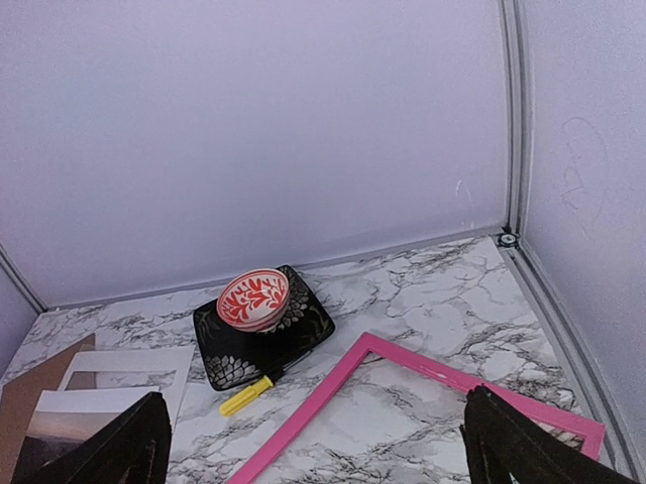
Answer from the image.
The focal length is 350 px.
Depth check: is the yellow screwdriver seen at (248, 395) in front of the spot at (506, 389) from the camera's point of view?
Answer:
no
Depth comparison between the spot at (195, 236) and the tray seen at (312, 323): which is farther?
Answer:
the spot at (195, 236)
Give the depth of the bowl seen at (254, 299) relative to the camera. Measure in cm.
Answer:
51.2 centimeters
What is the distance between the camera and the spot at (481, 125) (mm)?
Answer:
495 millimeters
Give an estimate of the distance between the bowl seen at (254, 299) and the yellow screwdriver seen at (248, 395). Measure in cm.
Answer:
14.7 centimeters
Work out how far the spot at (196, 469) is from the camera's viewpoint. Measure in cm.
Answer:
35.2 centimeters
